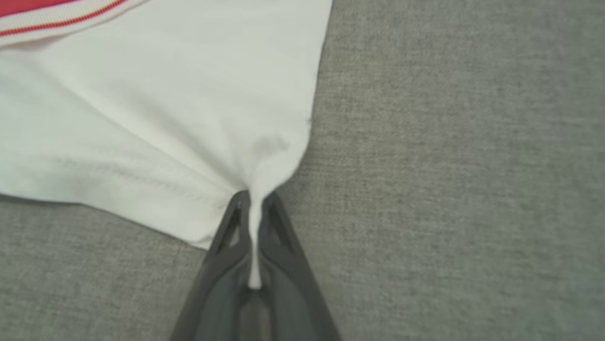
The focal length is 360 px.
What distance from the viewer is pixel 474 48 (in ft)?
0.41

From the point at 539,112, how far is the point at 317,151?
65 millimetres

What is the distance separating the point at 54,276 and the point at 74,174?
31 millimetres

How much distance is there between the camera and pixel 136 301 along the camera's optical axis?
0.286 feet

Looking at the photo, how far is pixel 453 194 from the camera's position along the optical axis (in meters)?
0.10

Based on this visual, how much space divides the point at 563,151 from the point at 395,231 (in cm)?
5.3

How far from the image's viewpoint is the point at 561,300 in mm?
91

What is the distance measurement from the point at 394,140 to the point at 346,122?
0.01m

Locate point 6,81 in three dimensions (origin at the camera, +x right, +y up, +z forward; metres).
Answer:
(-0.107, 0.033, 0.112)

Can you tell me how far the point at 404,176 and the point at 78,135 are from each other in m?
0.10

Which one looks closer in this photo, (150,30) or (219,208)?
(219,208)

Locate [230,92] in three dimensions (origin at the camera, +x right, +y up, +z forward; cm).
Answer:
(-2.3, 2.5, 11.2)

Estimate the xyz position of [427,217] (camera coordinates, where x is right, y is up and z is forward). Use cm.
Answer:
(3.2, -1.2, 9.8)

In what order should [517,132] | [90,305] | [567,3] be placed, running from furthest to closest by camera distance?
[567,3] → [517,132] → [90,305]

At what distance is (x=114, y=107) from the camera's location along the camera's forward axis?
0.355 ft

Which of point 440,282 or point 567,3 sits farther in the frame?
point 567,3

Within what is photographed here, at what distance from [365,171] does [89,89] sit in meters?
0.09

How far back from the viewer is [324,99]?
11.4 cm

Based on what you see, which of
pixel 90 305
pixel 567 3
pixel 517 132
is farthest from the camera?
pixel 567 3

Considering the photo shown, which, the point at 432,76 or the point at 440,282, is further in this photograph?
the point at 432,76

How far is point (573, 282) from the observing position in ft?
0.30

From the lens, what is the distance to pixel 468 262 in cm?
9.4

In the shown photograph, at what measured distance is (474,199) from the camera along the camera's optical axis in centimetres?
10.1
